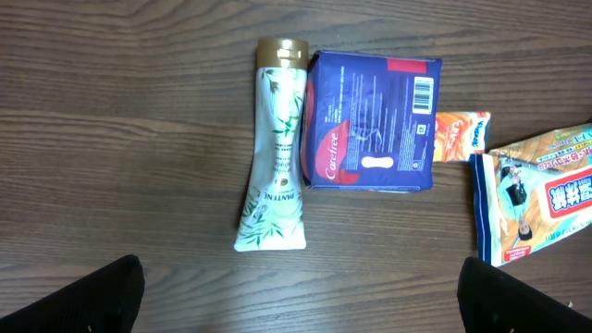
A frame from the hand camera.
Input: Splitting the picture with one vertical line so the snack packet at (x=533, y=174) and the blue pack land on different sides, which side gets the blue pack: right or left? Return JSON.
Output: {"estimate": "left"}
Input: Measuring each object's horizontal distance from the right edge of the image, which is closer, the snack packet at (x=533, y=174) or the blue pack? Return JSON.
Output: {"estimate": "the snack packet"}
